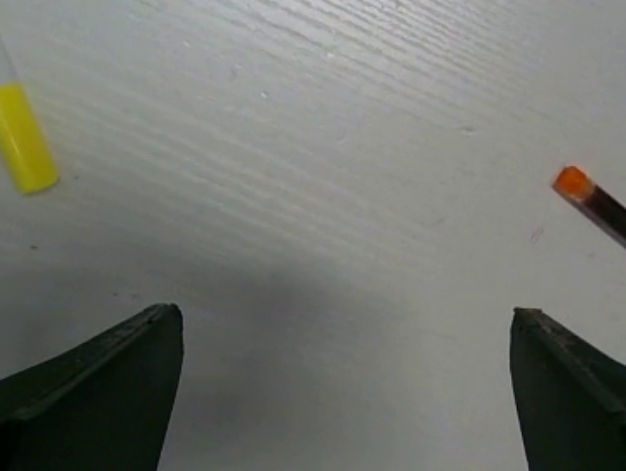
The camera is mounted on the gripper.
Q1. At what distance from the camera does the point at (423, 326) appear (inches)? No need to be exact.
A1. The depth is 10 inches.

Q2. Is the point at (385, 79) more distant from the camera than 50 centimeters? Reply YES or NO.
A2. NO

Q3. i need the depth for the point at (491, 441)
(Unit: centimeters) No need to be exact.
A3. Approximately 26 centimeters.

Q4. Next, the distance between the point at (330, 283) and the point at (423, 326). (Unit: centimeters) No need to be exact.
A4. Straight line: 4 centimeters.

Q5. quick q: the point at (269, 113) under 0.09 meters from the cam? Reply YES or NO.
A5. NO

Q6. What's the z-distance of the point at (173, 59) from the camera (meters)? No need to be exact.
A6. The point at (173, 59) sits about 0.21 meters away.

